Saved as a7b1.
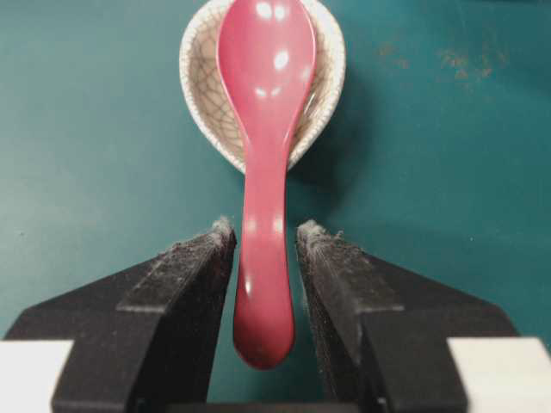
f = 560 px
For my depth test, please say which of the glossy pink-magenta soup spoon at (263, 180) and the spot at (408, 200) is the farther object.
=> spot at (408, 200)
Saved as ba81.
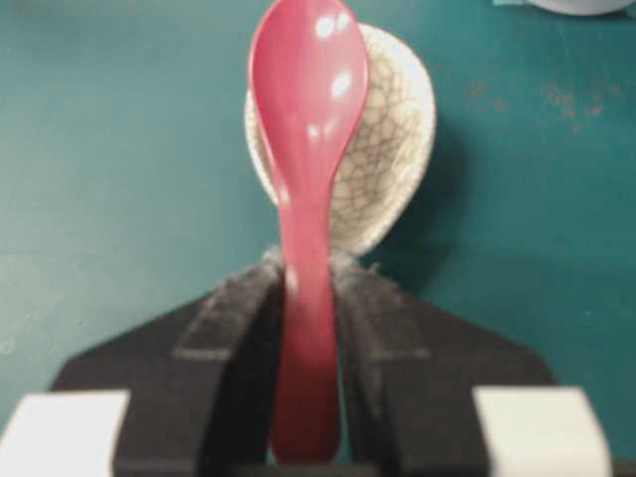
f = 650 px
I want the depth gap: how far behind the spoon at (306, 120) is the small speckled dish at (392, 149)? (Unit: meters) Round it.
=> 0.05
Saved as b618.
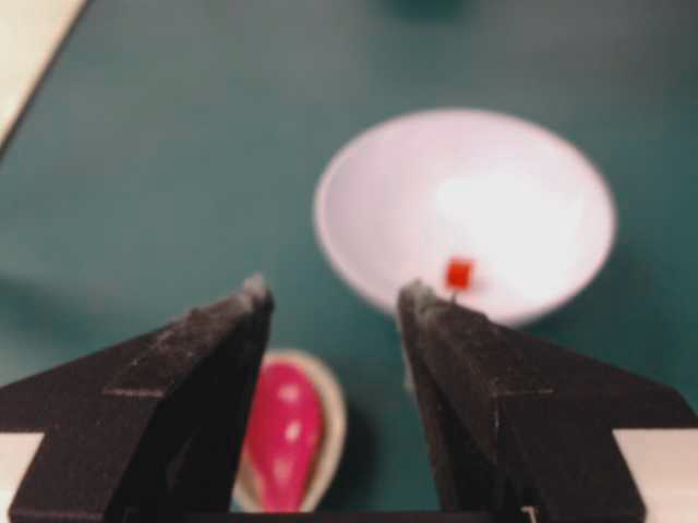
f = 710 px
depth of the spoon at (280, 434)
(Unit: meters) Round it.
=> 0.34
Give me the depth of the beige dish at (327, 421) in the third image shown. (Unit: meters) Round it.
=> 0.35
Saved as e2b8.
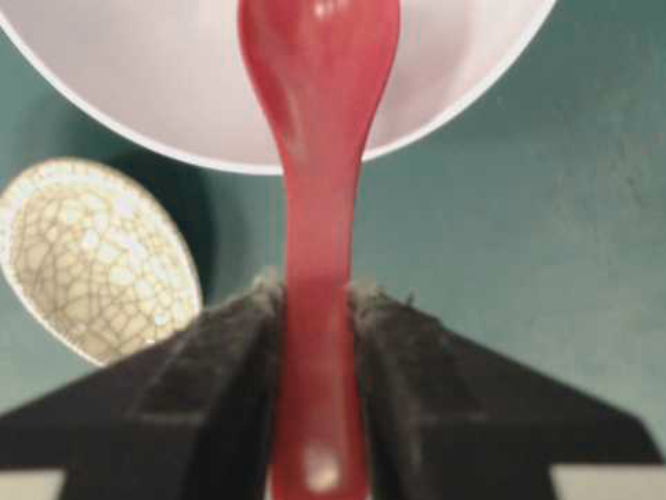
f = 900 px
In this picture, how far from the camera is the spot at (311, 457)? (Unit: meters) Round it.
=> 0.15
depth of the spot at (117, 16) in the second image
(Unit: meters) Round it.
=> 0.29
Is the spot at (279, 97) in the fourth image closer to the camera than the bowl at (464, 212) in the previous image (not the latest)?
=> yes
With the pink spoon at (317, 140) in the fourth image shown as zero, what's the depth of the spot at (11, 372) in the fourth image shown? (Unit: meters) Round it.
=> 0.18
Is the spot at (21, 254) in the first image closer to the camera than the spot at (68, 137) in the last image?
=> yes
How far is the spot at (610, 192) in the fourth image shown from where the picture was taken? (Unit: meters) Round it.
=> 0.29
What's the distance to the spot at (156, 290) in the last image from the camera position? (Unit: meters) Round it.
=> 0.32
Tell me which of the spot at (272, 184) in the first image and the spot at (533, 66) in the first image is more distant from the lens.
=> spot at (533, 66) in the first image
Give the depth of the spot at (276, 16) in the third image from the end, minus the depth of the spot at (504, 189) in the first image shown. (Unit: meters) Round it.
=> -0.03
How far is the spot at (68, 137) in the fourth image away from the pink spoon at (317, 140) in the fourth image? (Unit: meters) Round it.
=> 0.17
